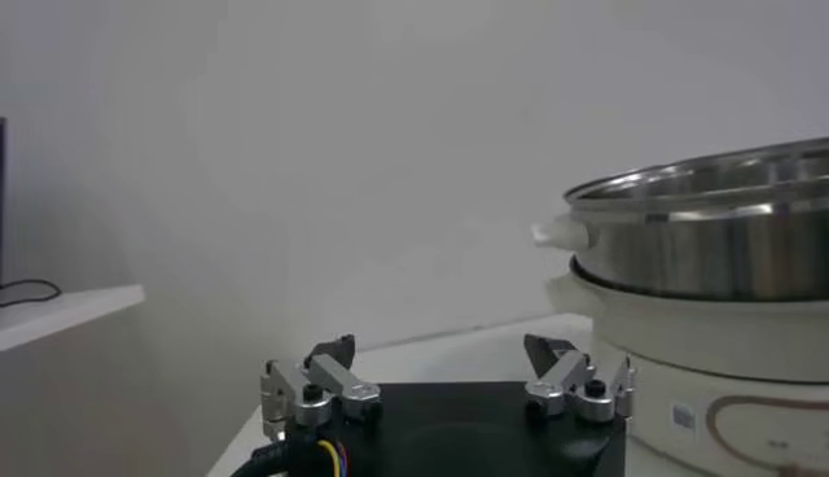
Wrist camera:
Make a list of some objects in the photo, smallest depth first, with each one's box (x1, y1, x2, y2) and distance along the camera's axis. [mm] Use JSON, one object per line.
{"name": "stainless steel steamer pot", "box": [534, 137, 829, 301], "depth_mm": 253}
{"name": "white electric cooker", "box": [534, 140, 829, 476], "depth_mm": 273}
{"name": "white shelf", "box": [0, 285, 145, 351], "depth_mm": 381}

